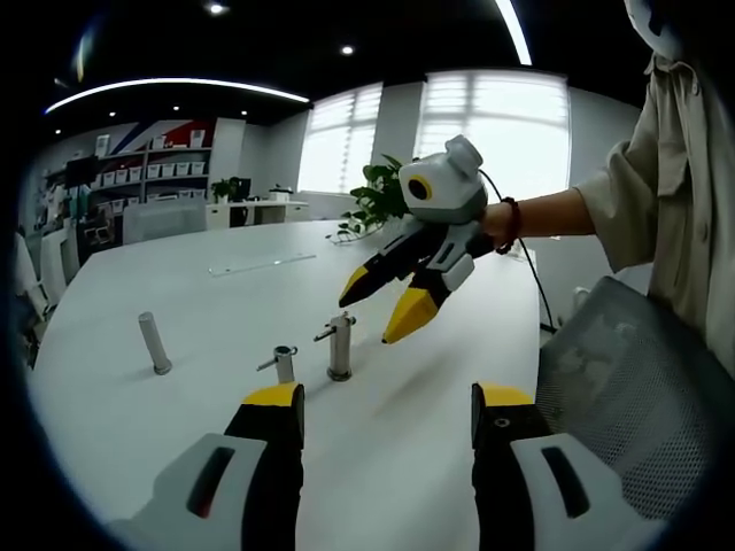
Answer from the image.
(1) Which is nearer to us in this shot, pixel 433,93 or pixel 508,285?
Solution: Pixel 508,285, it seems.
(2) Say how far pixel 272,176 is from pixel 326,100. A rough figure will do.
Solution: Around 7 feet.
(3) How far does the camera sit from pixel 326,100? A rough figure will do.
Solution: It's 11 feet away.
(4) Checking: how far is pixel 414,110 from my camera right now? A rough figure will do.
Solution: That's 8 feet.
